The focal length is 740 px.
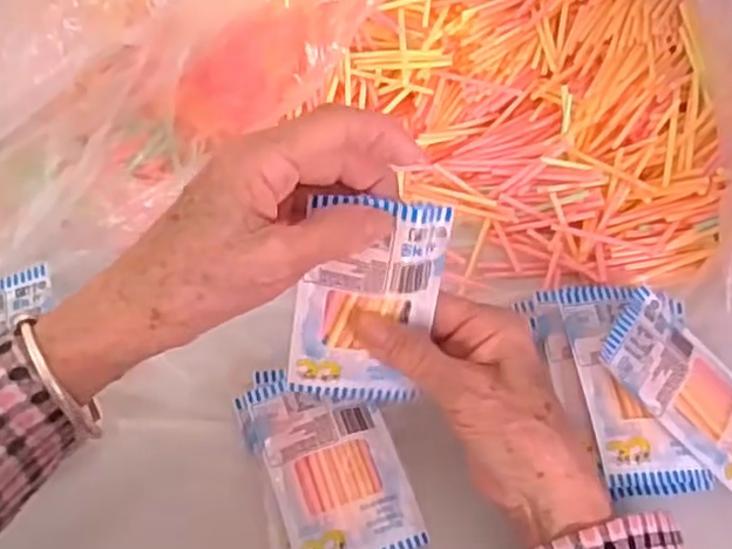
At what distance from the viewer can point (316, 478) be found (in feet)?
1.214

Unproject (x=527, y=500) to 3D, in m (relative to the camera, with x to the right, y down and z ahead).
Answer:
(0.070, 0.098, 0.318)

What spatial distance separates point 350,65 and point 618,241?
0.205 meters

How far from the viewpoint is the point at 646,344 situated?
1.221 ft

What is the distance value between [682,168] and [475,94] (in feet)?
0.439

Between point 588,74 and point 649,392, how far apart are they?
21.6cm

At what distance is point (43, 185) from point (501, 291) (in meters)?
0.273

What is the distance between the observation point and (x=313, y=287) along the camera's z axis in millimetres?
336

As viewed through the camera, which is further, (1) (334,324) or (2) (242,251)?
(1) (334,324)

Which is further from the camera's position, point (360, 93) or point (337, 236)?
point (360, 93)

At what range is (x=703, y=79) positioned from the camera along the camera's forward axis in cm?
43.9

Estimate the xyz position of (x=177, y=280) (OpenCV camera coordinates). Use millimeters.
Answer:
(-67, 2, 265)

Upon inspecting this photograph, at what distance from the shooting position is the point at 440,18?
48.9 cm

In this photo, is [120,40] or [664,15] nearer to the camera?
[120,40]

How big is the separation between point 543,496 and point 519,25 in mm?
319

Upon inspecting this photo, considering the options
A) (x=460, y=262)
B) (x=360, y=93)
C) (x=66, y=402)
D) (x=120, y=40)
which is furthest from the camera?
(x=360, y=93)

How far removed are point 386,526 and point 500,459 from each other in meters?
0.080

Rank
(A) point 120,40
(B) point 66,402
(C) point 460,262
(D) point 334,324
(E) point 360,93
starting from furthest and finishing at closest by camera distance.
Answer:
1. (E) point 360,93
2. (C) point 460,262
3. (A) point 120,40
4. (D) point 334,324
5. (B) point 66,402

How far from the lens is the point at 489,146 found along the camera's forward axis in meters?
0.478

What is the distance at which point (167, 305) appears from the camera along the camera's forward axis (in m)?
0.268

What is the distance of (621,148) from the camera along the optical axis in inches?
17.89

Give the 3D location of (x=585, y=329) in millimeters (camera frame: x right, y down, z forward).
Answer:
(115, 28, 385)

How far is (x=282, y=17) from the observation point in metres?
0.485
